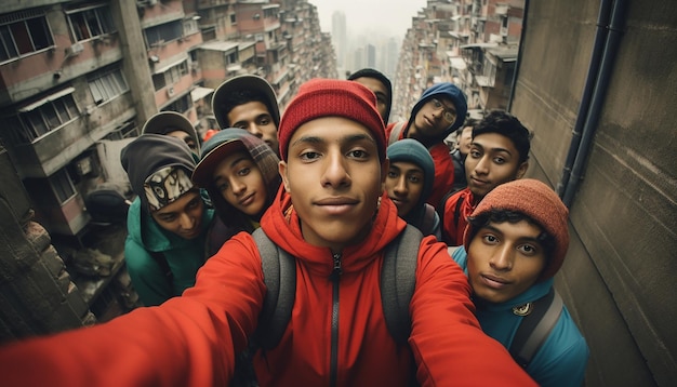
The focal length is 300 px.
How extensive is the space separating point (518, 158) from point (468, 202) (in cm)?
83

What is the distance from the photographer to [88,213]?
1285cm

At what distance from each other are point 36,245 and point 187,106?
21.0 meters

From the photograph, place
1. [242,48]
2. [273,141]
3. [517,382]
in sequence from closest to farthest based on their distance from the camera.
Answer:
[517,382] < [273,141] < [242,48]

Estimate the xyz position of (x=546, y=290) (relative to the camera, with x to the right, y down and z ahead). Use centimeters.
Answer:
(156, 73, 222)

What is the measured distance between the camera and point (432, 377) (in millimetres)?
1355

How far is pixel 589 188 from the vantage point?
3.70 m

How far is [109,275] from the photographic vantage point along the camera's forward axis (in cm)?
1248

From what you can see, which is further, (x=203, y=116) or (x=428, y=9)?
(x=428, y=9)

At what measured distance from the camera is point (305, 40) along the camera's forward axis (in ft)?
185

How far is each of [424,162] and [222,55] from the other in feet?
81.4

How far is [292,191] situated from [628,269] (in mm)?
3199

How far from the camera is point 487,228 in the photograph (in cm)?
232

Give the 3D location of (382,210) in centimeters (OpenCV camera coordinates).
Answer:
(30, 12, 206)

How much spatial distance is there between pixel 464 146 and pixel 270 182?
3.79 metres

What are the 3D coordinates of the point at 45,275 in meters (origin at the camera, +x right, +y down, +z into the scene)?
(-2.87, 0.80, 2.91)

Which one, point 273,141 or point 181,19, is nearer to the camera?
point 273,141

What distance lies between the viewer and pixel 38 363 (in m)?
0.66

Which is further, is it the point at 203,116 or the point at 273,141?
the point at 203,116

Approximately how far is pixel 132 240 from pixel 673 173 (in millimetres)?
5000

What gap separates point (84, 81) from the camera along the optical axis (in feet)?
41.6

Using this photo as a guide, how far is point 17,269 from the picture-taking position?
2633mm

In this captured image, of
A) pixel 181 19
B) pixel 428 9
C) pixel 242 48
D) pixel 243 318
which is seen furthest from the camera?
pixel 428 9
